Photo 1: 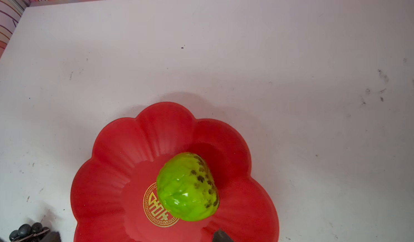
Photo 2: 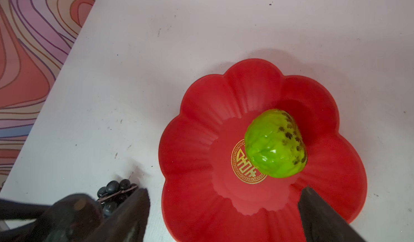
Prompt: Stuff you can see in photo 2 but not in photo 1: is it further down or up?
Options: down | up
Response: down

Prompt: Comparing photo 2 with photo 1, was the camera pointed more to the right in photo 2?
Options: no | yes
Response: no

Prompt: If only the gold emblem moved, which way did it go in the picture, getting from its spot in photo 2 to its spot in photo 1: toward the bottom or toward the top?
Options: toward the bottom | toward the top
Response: toward the bottom

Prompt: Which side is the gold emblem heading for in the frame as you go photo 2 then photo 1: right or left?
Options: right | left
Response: left

